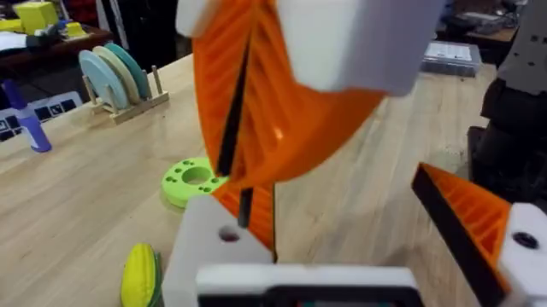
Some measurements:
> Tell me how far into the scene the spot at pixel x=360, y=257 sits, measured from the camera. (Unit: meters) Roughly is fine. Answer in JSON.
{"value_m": 0.34}
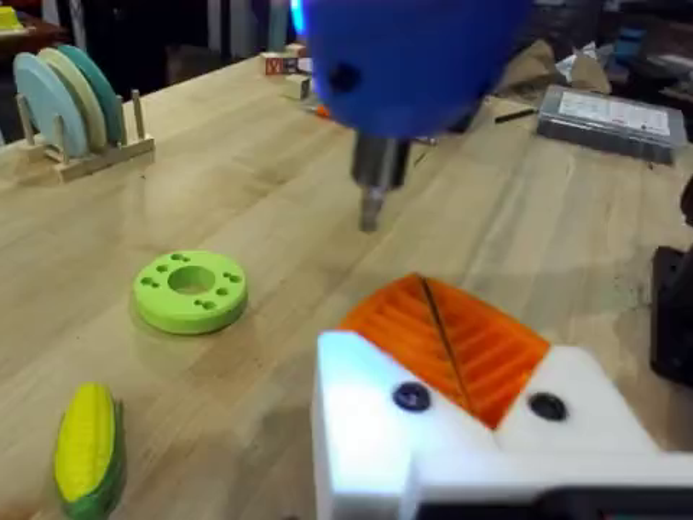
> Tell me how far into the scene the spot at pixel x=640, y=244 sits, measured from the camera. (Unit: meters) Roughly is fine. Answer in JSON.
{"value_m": 0.59}
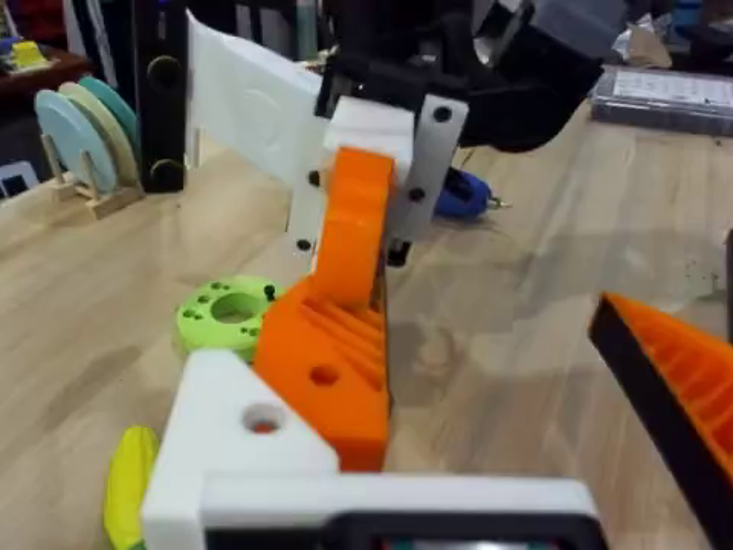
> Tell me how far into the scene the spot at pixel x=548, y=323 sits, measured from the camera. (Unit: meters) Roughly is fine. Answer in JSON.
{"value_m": 0.44}
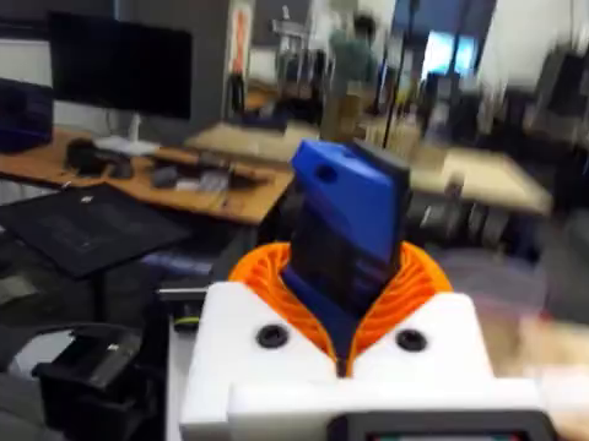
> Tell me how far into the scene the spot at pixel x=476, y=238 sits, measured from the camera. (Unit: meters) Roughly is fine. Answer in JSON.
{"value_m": 2.64}
